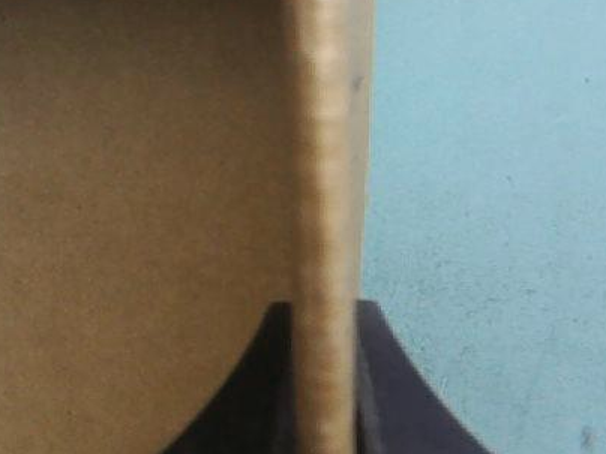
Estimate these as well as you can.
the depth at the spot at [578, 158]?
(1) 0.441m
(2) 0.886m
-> 1
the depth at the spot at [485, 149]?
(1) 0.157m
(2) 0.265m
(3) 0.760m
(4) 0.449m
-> 4
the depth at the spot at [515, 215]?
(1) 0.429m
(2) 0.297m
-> 1
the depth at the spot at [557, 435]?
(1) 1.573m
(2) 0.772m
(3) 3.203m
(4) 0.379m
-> 4
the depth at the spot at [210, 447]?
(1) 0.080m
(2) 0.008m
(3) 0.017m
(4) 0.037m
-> 1
